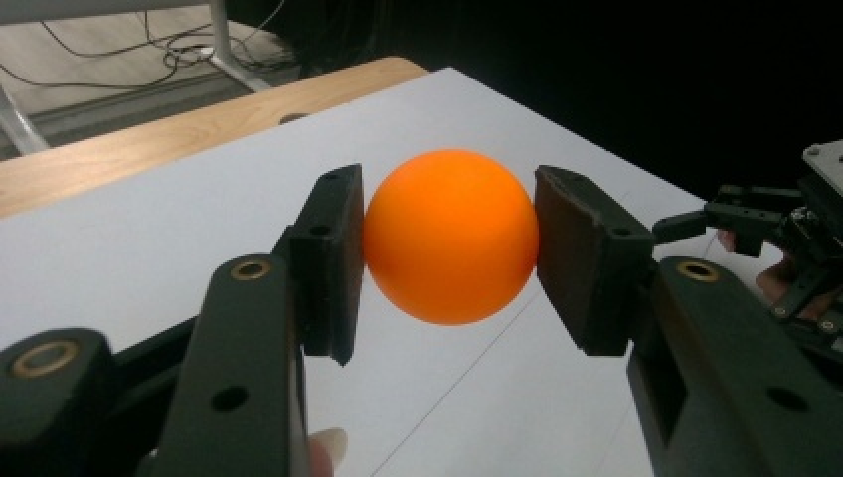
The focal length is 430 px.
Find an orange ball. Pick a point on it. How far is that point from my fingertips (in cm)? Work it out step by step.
Where the fingertips would meet: pixel (440, 219), depth ≈ 10.8 cm
Orange ball: pixel (452, 223), depth ≈ 9.3 cm
Ahead = object depth - fingertip depth = 9.3 - 10.8 = -1.5 cm
Right of the fingertips ≈ 0.2 cm
Down from the fingertips ≈ 0.1 cm
Distance = sqrt(ahead^2 + right^2 + down^2) = sqrt((-1.5)^2 + 0.2^2 + 0.1^2) = 1.5 cm
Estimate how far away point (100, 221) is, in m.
0.312
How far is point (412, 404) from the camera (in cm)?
25.5
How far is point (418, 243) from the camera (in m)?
0.094
